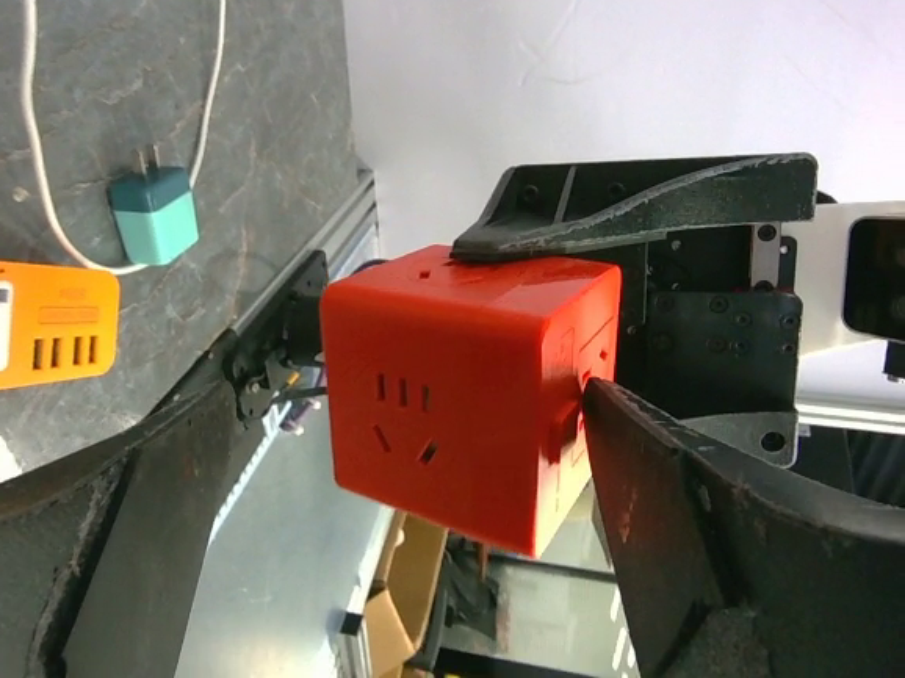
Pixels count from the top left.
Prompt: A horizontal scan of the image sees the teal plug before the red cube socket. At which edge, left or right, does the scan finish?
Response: right

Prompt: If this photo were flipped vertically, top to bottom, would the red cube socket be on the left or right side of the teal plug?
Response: right

